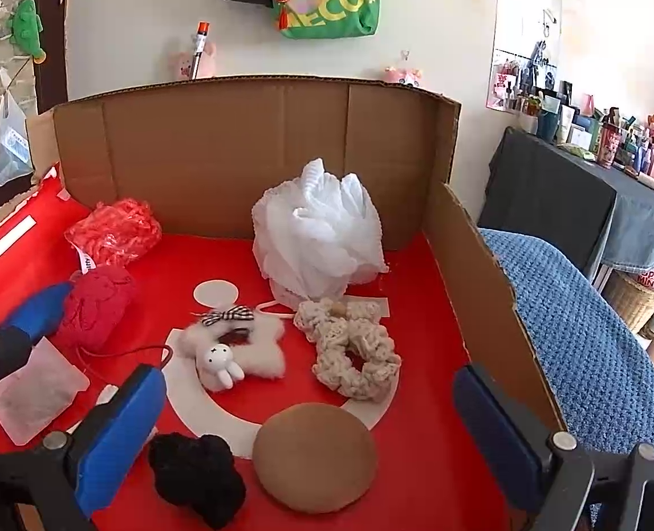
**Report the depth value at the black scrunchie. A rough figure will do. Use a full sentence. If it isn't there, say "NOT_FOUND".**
From the viewpoint of this photo, the black scrunchie is 10cm away.

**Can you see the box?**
yes

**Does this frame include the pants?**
no

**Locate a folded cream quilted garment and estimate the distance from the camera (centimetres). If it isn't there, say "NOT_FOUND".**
NOT_FOUND

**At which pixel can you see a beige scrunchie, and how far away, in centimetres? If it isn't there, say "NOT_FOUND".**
(353, 347), 18cm

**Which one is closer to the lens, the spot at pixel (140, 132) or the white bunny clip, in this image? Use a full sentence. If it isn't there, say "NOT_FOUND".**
Looking at the spot at pixel (140, 132) and the white bunny clip, what sits nearer the lens is the white bunny clip.

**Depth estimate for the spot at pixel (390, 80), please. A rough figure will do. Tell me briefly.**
The depth of the spot at pixel (390, 80) is 105cm.

